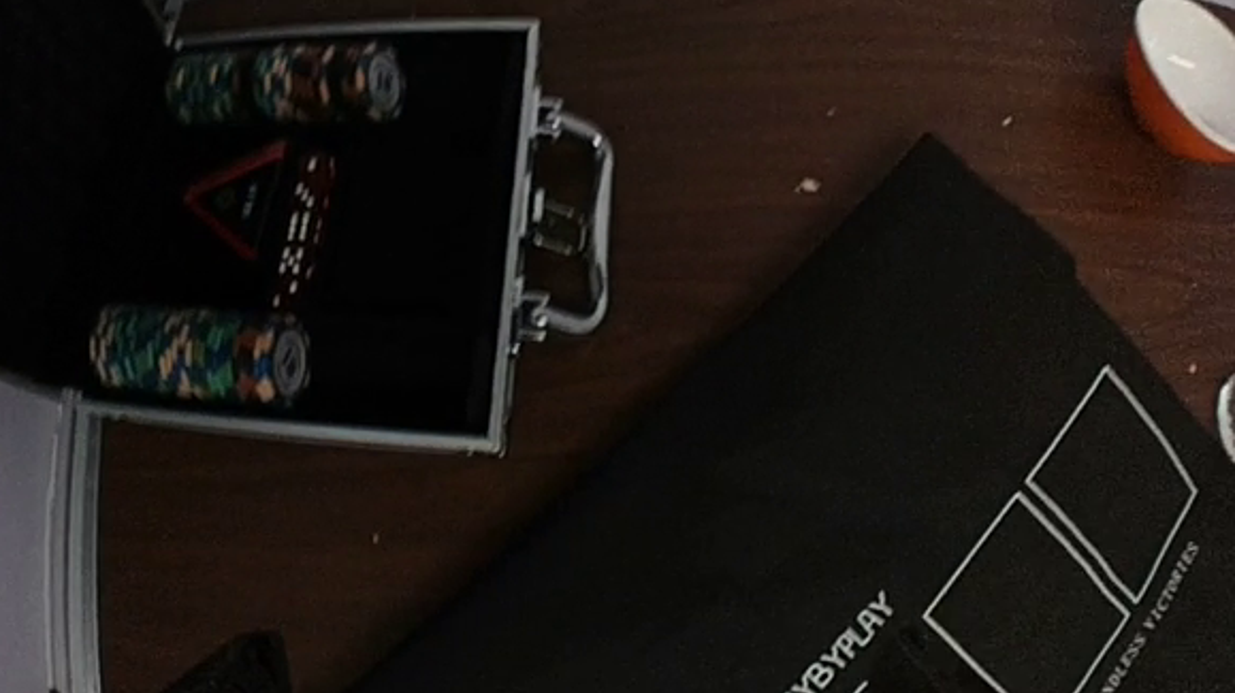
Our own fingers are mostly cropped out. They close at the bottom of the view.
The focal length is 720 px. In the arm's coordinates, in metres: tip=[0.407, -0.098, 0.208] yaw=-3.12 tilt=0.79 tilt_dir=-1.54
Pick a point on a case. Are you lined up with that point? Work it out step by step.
Case: pixel (37, 165)
Spot straight below the gripper: (588, 609)
Gap right in the picture ≈ -0.239 m
Gap up in the picture ≈ 0.166 m
Picture right, in the arm's axes = (cos(yaw), sin(yaw)) = (cos(-3.12), sin(-3.12)) = (-1.000, -0.022)
Picture up, in the arm's axes = (-sin(yaw), cos(yaw)) = (0.022, -1.000)
Move = gap right · picture right + gap up · picture up = -0.239 · (-1.000, -0.022) + 0.166 · (0.022, -1.000) = (0.243, -0.161) m
Target = tip + move = (0.407, -0.098) + (0.243, -0.161) = (0.650, -0.259) m
Length of the move = √(0.243² + (-0.161)²) = 0.291 m
Lined up (within 0.02 m)? 0.291 ≥ 0.02, so no
